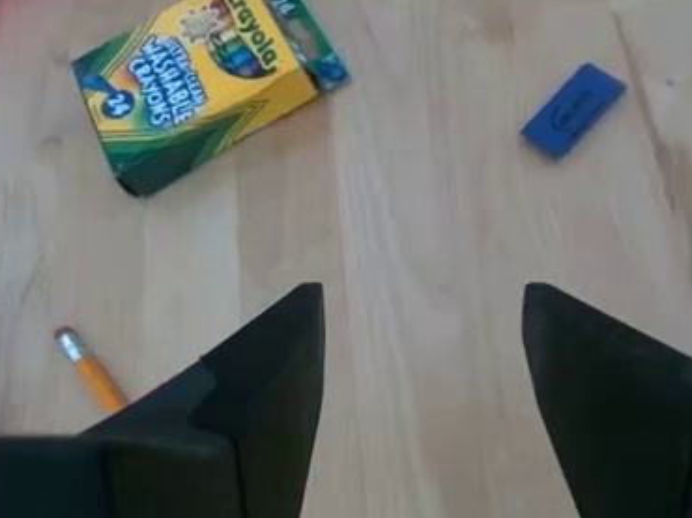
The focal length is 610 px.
Measuring x from the photo's centre, increasing to the left, is the blue eraser's horizontal error negative or positive?
Negative.
To keep a napkin apart from the green-yellow crayon box at (208,77), which side of the photo, left or right, should it be placed on?
Right.
If a camera held a short fixed distance away must tile images to capture a whole object, which of the green-yellow crayon box at (208,77) or the blue eraser would need fewer tiles?
The blue eraser.
